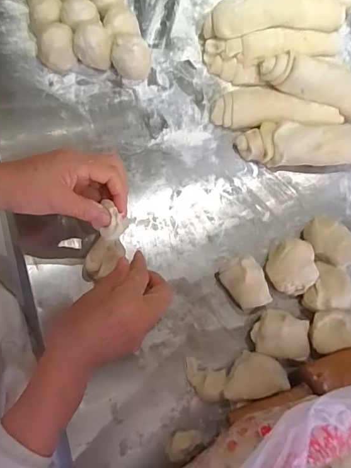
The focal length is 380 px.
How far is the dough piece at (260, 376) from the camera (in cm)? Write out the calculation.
Endpoints: (224, 386), (290, 386)
True size ≈ 7.1 cm
Apparent size = 290 − 224 = 66 px
Distance = focal length × true size / apparent size = 380 × 7.1 / 66 = 40.9 cm
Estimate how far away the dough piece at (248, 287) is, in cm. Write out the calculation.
Endpoints: (231, 258), (259, 307)
True size ≈ 6.5 cm
Apparent size = √((259 − 231)² + (307 − 258)²) = 56 px
Distance = focal length × true size / apparent size = 380 × 6.5 / 56 = 44.1 cm
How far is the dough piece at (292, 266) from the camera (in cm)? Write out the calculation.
Endpoints: (292, 237), (292, 296)
True size ≈ 6.9 cm
Apparent size = 296 − 237 = 59 px
Distance = focal length × true size / apparent size = 380 × 6.9 / 59 = 44.4 cm
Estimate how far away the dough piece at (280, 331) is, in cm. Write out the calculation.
Endpoints: (249, 334), (308, 334)
True size ≈ 6.5 cm
Apparent size = 308 − 249 = 59 px
Distance = focal length × true size / apparent size = 380 × 6.5 / 59 = 41.9 cm
